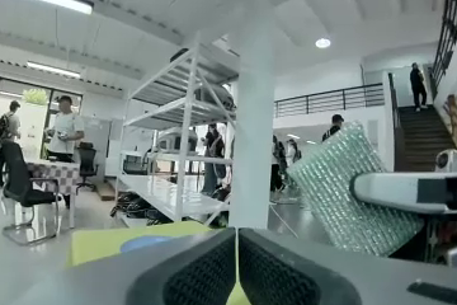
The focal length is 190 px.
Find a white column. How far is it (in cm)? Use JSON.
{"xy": [254, 132], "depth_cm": 155.8}
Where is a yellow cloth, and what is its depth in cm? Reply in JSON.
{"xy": [108, 244], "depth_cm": 60.7}
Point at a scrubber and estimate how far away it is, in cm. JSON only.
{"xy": [333, 188], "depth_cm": 15.7}
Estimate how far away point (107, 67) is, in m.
3.850
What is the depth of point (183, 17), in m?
2.468
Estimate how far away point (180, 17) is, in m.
2.459
